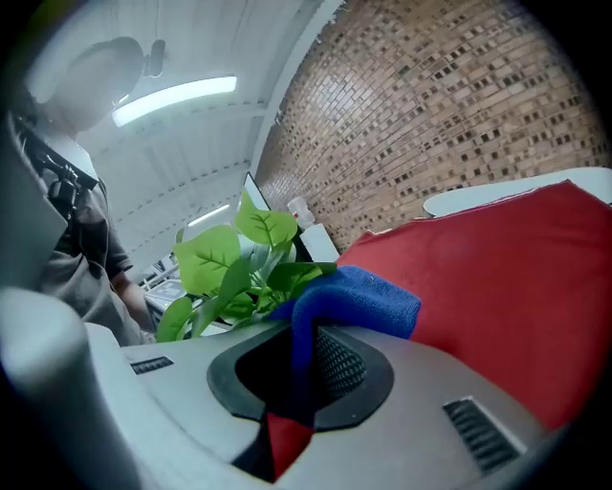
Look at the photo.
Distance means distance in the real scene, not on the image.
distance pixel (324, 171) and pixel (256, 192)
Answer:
0.9m
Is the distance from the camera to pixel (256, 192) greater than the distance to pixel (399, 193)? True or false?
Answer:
True
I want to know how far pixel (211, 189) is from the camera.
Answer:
3.6m
